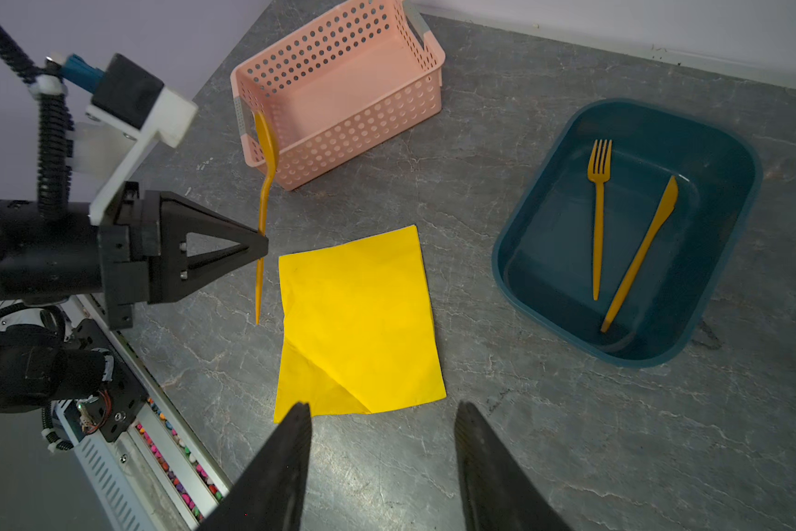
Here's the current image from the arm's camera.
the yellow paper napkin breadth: 197 millimetres
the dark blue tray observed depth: 362 millimetres
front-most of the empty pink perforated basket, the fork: The fork
